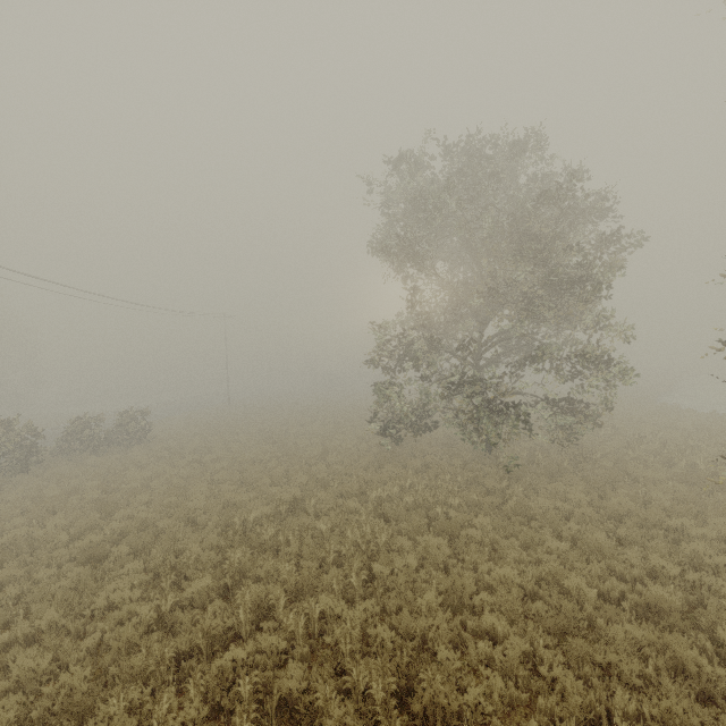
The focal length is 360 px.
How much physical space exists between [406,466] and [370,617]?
1063 cm

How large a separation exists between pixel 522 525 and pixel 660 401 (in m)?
32.5

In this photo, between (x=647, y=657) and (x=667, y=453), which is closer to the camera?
(x=647, y=657)

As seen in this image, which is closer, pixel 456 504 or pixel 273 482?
pixel 456 504

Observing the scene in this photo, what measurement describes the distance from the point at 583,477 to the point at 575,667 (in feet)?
30.0

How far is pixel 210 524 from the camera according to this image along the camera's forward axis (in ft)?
38.6

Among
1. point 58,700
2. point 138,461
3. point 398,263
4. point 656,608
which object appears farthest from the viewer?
point 138,461

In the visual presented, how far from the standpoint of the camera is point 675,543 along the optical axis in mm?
9508

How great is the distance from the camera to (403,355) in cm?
1759

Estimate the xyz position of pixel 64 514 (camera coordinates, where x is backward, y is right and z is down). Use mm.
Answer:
(-12883, -10608, 5375)

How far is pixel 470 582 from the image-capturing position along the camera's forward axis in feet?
25.6

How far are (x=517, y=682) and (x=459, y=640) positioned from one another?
3.91 feet

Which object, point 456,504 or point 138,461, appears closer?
point 456,504

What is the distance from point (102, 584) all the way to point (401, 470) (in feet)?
34.1

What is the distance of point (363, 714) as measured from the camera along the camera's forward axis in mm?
5273

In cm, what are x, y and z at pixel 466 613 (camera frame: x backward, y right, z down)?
(-717, 205, 494)

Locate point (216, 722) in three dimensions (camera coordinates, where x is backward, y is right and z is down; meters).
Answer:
(-5.03, -2.04, 4.98)

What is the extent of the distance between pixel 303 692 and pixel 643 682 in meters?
5.33

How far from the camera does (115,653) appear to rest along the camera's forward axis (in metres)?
6.59

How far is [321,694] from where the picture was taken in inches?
202

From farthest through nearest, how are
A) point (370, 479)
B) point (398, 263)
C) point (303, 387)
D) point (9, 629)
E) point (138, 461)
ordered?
point (303, 387) → point (138, 461) → point (398, 263) → point (370, 479) → point (9, 629)

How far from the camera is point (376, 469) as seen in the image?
17.0 metres
